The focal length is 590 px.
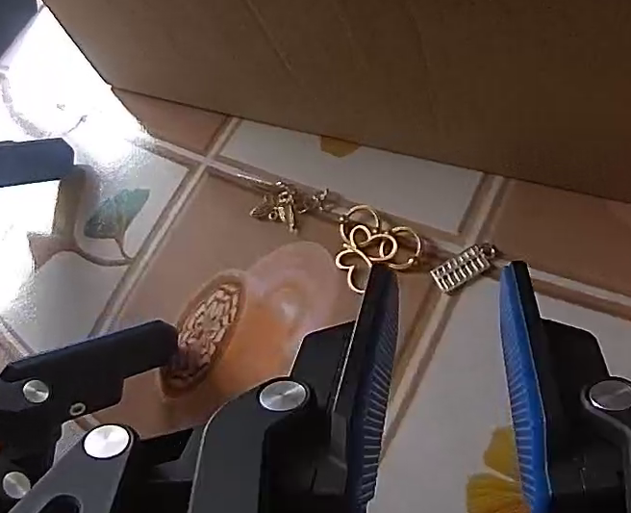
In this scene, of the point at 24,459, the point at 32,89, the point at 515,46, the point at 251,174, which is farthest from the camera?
the point at 32,89

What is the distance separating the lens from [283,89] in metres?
0.164

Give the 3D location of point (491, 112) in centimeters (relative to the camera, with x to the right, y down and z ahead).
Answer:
(3.9, -3.2, 12.6)

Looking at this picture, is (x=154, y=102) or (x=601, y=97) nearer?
(x=601, y=97)

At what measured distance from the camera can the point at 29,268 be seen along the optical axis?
0.689ft

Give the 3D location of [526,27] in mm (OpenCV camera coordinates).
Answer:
(37, -41, 96)

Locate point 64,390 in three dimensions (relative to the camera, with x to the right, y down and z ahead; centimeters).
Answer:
(-6.6, 3.6, 14.2)

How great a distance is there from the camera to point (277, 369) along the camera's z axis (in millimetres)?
156

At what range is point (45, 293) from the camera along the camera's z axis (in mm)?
201

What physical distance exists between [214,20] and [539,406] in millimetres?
122

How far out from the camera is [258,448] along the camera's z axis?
0.250ft

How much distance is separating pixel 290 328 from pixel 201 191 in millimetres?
61

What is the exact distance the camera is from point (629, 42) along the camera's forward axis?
8.6cm

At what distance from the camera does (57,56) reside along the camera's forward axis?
273 mm

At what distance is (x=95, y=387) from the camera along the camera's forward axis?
149mm

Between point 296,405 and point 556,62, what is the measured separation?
0.077m

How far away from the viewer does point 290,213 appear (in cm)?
17.6

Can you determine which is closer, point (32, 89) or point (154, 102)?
point (154, 102)

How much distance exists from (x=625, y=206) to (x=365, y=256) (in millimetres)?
71

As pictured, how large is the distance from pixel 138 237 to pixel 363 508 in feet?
0.461

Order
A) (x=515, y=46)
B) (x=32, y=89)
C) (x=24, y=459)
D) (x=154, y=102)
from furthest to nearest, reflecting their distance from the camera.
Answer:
(x=32, y=89) → (x=154, y=102) → (x=24, y=459) → (x=515, y=46)

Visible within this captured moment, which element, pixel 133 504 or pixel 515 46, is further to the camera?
pixel 515 46

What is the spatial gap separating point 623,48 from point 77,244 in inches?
7.33
